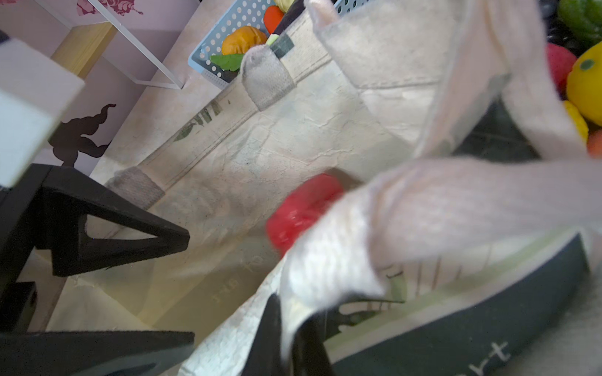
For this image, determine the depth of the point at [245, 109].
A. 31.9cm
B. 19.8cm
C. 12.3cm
B

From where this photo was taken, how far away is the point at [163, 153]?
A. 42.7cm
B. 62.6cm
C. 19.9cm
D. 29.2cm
C

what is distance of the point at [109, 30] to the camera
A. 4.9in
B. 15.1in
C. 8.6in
B

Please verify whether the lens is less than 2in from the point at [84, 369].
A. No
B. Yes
A

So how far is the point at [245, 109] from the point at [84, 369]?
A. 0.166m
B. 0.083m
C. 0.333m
A

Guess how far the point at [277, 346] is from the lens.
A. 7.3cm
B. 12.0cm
A

